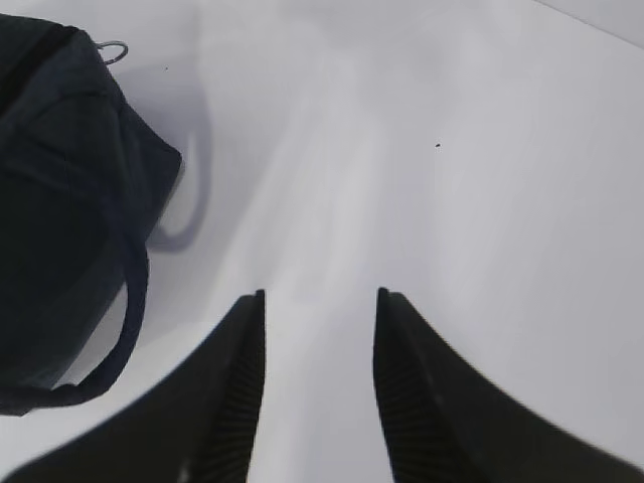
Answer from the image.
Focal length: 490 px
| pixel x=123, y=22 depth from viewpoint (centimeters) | 44 |
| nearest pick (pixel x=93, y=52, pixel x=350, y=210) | pixel x=93, y=52 |
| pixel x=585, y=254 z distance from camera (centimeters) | 44 |
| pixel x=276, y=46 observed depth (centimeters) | 44 |
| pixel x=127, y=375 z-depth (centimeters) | 39 |
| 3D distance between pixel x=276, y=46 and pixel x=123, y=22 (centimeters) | 13 |
